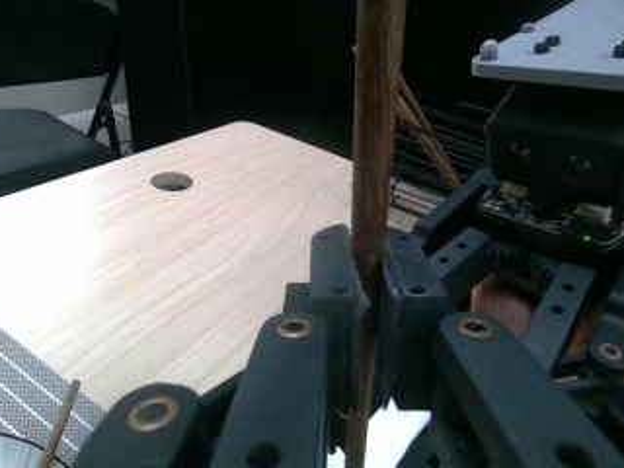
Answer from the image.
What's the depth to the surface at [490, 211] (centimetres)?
15.0
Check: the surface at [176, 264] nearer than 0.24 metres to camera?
no
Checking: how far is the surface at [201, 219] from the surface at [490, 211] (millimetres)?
366
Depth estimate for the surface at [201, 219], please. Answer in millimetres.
467
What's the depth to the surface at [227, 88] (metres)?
1.477
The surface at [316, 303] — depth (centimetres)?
7.6
